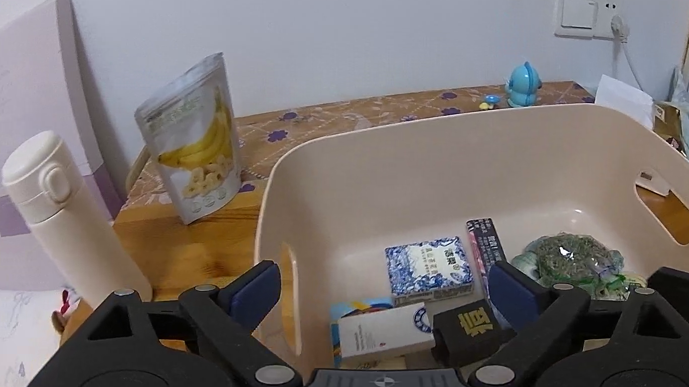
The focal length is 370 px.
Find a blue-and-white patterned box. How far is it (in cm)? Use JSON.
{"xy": [429, 272], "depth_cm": 28.0}
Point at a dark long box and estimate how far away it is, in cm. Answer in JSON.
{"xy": [486, 244], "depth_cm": 29.8}
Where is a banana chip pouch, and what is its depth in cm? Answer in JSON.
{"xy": [190, 139], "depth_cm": 34.4}
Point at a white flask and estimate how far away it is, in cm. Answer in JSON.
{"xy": [69, 219], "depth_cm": 19.9}
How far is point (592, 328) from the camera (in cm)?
8.4
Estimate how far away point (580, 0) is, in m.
0.53
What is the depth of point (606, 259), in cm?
23.2
